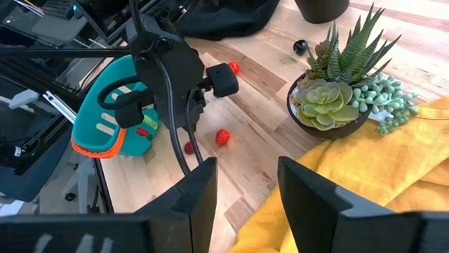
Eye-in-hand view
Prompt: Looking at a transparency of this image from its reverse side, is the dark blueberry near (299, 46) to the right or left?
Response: Left.

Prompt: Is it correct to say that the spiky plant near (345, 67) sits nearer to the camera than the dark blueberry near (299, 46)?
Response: Yes.

